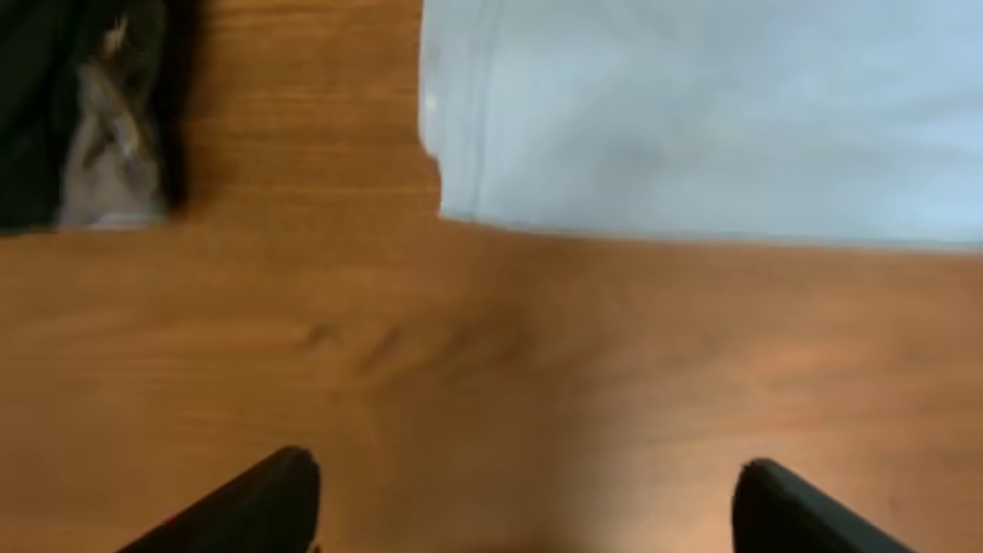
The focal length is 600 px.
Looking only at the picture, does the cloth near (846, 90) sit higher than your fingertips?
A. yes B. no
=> A
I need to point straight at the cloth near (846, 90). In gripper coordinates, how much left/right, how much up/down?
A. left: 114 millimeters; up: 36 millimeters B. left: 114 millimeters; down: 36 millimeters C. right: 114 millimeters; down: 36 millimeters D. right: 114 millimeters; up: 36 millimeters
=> D
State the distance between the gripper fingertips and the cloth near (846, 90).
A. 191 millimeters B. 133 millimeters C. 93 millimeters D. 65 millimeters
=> A
